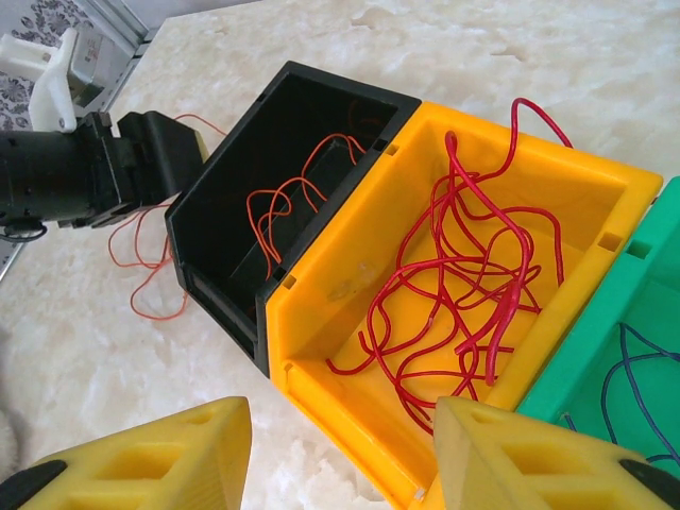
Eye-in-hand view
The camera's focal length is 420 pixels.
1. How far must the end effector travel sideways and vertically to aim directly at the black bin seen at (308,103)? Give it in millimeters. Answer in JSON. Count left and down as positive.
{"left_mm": 22, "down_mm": -43}
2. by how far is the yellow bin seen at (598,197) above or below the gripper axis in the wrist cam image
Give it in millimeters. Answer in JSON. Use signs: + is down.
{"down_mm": -17}
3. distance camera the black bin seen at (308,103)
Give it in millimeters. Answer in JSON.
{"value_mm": 301}
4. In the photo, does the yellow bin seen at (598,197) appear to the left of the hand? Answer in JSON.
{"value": false}
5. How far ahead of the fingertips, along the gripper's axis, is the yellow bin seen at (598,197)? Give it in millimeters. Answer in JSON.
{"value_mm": 110}
